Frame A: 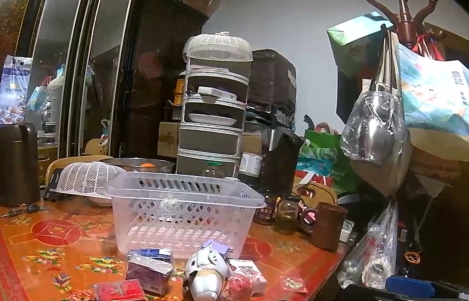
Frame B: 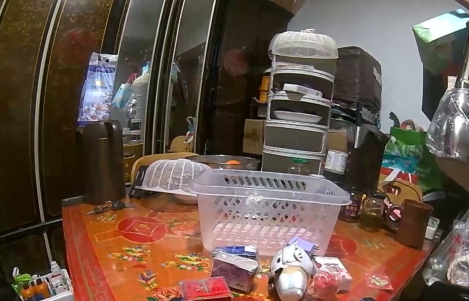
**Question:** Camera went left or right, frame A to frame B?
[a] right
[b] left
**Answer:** b

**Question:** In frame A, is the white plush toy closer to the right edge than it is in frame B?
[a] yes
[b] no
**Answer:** b

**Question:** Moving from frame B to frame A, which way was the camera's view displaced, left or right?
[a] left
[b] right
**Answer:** b

